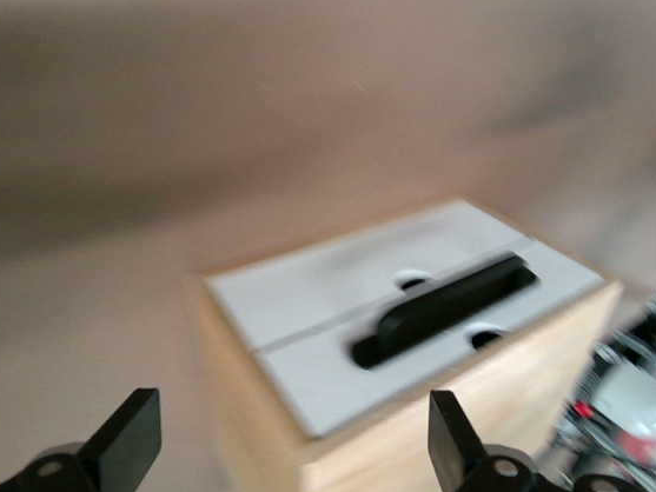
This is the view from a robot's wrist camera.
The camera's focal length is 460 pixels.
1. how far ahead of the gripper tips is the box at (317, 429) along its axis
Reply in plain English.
The box at (317, 429) lies ahead of the gripper tips, along the gripper axis, by 11.4 centimeters.
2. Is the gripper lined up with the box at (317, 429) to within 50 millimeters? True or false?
False
